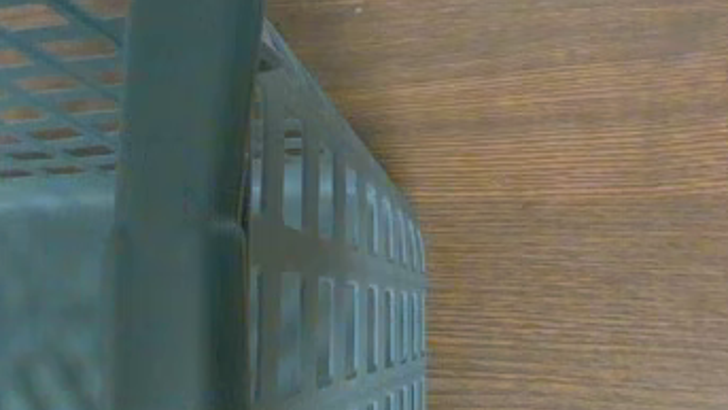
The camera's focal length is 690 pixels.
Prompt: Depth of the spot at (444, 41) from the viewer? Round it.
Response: roughly 37 cm

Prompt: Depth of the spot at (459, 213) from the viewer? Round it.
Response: roughly 36 cm

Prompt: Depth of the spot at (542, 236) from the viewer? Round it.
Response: roughly 34 cm

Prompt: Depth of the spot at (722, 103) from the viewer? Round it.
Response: roughly 32 cm

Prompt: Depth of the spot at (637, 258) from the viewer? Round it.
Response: roughly 32 cm

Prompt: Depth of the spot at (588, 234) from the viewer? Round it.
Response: roughly 33 cm

